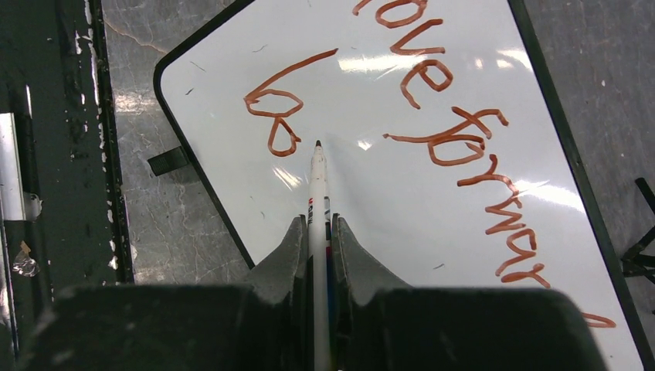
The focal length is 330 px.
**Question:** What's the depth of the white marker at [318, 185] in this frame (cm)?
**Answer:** 15.5 centimetres.

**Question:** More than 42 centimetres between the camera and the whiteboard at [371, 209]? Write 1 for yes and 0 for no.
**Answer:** 0

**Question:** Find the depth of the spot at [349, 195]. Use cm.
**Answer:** 20.5 centimetres.

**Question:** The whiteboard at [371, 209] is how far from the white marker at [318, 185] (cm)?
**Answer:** 5.8 centimetres.

